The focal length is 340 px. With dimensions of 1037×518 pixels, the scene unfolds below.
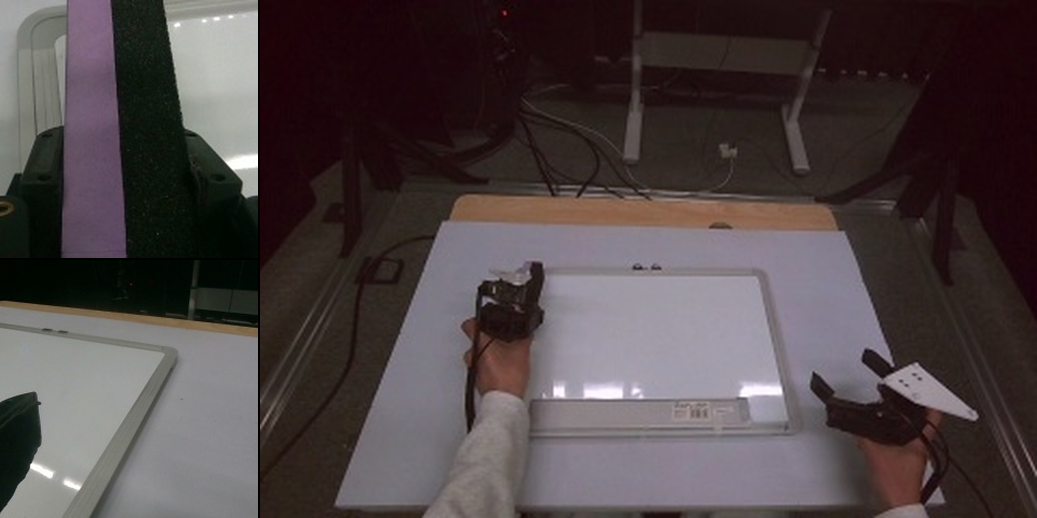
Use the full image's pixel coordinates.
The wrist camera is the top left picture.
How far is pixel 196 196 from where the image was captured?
74 millimetres

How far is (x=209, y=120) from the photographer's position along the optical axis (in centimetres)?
14.0

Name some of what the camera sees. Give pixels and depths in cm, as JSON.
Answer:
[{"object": "eraser", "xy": [128, 112], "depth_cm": 7.1}]

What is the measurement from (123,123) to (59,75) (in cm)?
8.5

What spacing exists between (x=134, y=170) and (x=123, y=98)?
0.61 inches

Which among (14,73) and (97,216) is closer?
(97,216)

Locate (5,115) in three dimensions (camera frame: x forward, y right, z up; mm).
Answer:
(147, -56, 6)

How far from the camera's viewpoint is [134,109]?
2.83 inches

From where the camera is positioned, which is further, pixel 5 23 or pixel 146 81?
pixel 5 23

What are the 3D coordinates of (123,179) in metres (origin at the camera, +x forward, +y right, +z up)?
(0.072, -0.001, -0.011)

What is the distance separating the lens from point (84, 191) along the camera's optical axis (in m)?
0.070

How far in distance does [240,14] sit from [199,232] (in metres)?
0.127

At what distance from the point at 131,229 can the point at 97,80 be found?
1.28 inches

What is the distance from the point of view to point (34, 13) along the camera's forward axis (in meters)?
0.162

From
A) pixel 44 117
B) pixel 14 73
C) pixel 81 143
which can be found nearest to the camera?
pixel 81 143

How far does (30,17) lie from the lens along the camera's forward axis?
160 mm

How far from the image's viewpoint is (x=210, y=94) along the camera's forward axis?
0.146m

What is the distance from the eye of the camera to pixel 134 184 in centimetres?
7.2
